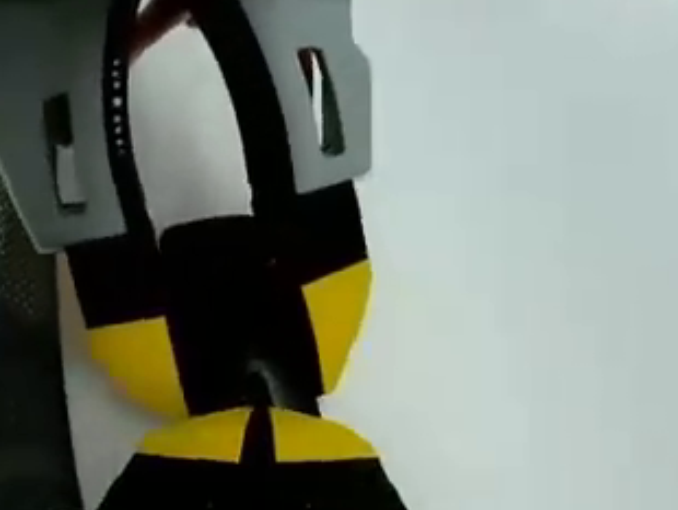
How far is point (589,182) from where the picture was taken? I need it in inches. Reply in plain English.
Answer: 8.8in, roughly.
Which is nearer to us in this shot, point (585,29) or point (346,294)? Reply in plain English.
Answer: Closer: point (346,294)
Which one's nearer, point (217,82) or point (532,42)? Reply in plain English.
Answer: Point (217,82), it seems.
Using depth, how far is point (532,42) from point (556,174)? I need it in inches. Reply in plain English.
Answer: I'd say 4.5in.
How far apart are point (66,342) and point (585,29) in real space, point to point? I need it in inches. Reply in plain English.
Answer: approx 15.6in
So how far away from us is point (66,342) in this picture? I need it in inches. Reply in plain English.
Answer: About 5.7in from the camera.
